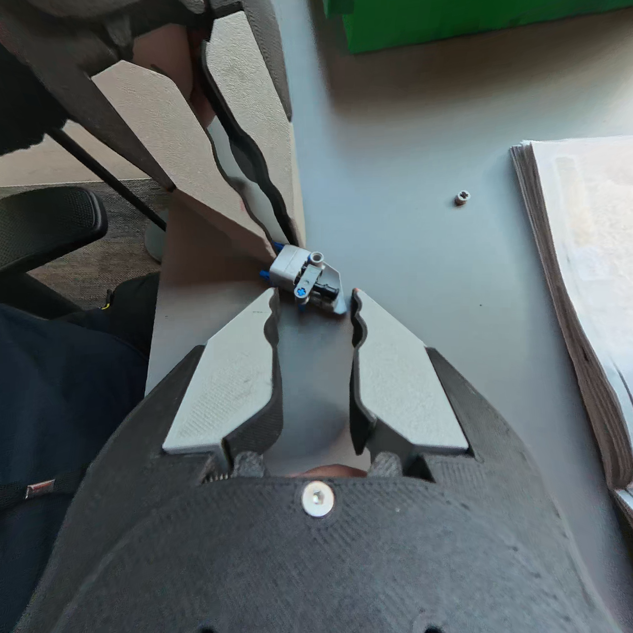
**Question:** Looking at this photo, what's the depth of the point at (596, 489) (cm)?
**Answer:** 12.8 cm.

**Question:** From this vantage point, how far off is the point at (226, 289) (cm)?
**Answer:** 16.1 cm.

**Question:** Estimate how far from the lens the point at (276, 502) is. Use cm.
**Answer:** 4.9 cm.

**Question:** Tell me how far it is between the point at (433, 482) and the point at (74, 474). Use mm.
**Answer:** 256 mm.

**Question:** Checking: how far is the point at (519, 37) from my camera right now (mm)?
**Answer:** 192 mm.

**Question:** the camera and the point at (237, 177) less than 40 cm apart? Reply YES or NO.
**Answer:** YES.

